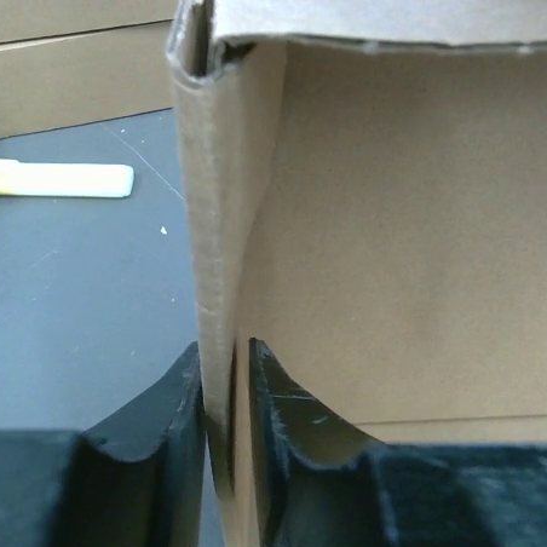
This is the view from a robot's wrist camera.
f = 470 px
1. The box located at <393, 170> sits toward which compass direction, west or east, if this photo was taken with the camera level and looking south?
West.
2. After exchanging the two side halves of this picture, would the right half contain the part of the box located at <393, 170>?
No.
